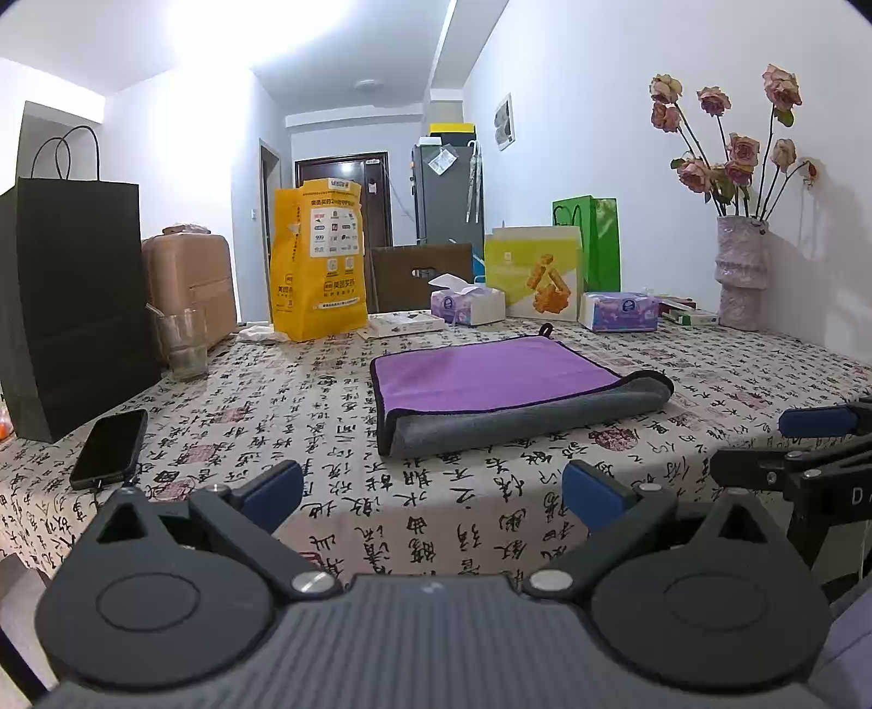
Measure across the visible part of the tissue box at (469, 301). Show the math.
Real size ≈ 15.9 cm
Edge pixels: (431, 296), (505, 306)
Size in pixels = sqrt((505 - 431)^2 + (306 - 296)^2) = 75 px
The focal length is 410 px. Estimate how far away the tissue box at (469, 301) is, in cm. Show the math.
Distance from the camera = focal length * real size / size in pixels = 410 * 15.9 / 75 = 86.9 cm
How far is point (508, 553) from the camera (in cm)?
27.5
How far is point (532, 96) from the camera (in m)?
1.870
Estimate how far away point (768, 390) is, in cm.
38.7
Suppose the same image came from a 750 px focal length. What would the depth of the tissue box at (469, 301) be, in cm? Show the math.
Distance from the camera = focal length * real size / size in pixels = 750 * 15.9 / 75 = 159.0 cm
